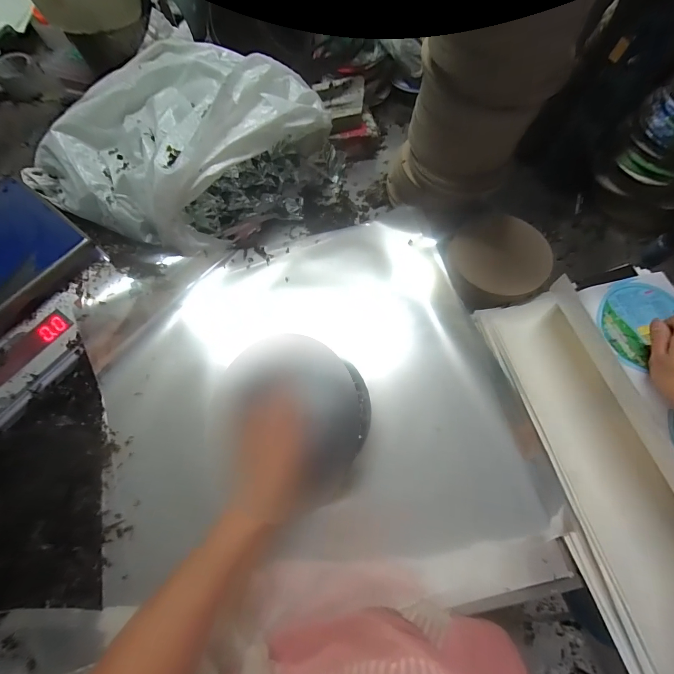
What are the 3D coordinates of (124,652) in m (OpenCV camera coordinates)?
(-0.180, 0.267, 0.289)

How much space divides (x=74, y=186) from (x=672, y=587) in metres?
1.01

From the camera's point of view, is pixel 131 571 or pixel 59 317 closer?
pixel 131 571

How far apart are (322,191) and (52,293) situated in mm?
474

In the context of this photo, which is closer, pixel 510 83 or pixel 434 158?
pixel 510 83

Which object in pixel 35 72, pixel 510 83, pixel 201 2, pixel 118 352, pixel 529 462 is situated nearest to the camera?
pixel 510 83

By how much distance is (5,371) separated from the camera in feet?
1.57

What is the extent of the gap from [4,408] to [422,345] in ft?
1.97

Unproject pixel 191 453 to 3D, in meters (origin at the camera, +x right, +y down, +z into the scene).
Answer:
(-0.217, 0.173, 0.508)

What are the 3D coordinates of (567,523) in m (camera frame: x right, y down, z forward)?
(0.304, 0.246, 0.450)

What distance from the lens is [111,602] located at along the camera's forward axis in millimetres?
424

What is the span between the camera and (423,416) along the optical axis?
1.634ft

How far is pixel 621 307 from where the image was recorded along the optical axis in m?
0.52

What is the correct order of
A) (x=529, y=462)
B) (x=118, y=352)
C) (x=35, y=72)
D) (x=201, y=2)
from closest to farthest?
1. (x=529, y=462)
2. (x=118, y=352)
3. (x=201, y=2)
4. (x=35, y=72)

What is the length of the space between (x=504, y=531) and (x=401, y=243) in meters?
0.45

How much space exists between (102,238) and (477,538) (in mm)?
782

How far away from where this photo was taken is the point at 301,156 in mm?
635

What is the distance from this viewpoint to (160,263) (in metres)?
0.53

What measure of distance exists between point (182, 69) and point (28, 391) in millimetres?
521

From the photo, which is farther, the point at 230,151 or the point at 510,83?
the point at 230,151

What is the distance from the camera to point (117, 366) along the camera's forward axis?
51.7 centimetres

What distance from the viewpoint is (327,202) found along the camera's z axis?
651 mm

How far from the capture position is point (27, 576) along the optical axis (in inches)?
17.08
